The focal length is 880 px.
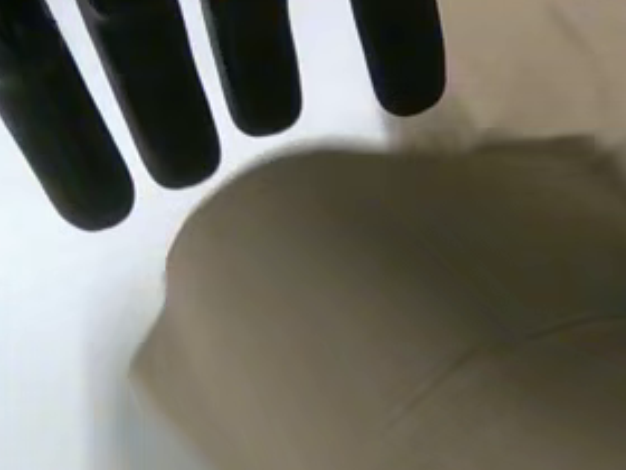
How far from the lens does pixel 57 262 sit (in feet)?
0.85

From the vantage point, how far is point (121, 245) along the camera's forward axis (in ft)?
0.83

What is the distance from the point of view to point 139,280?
23.5 cm

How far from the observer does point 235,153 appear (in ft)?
0.91

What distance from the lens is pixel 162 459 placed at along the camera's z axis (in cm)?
17.7

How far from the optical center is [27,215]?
294 mm

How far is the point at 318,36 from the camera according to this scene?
32.5 centimetres

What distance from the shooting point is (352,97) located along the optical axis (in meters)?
0.28

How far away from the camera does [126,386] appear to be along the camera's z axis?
20.1cm
